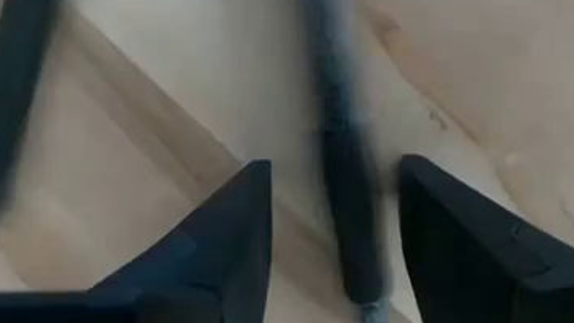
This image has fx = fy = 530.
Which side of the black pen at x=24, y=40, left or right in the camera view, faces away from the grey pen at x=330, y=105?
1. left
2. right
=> 1
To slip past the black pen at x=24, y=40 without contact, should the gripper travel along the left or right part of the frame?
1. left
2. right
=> 2
